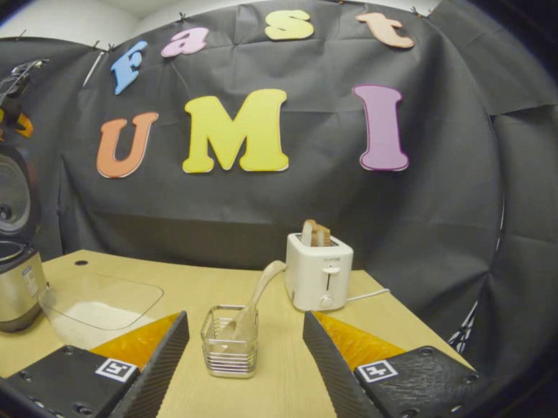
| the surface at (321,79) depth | 61.7 cm |
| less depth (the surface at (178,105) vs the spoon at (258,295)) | The spoon at (258,295) |
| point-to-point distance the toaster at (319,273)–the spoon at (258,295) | 17.1 cm |
